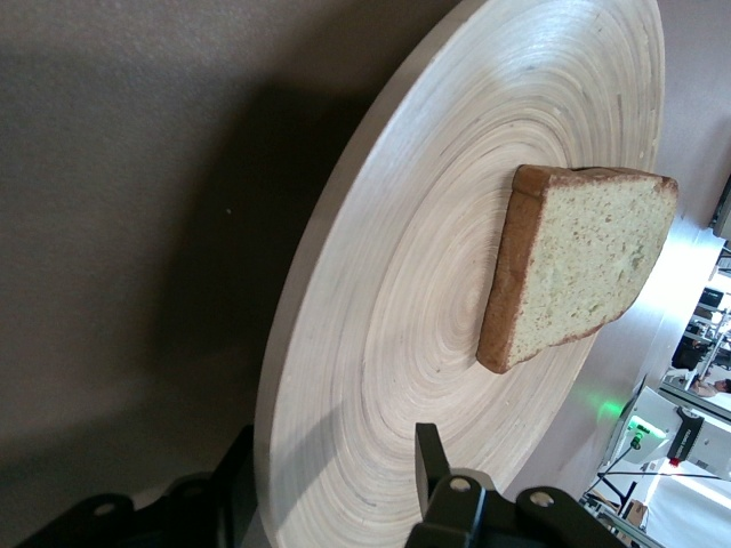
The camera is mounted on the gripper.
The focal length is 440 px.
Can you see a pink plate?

no

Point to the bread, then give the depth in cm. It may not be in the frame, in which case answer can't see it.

<583, 268>, 26 cm

